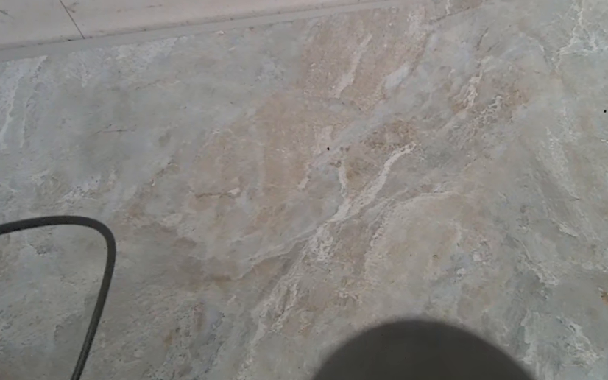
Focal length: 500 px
Prompt: the depth at the point at <410, 278> (m)? No need to be exact.
Response: 0.36 meters

Prompt: How far do you reckon the point at <410, 278> is from the point at <548, 363> (m)? No need to be exact.
Response: 0.11 meters

Prompt: depth from camera for the point at <59, 32>
In m, please. No need to be exact.
Response: 0.53 meters

Prompt: Checking: how far is the point at <263, 104> from my camera right now (m)? No need to be exact.
Response: 0.45 meters

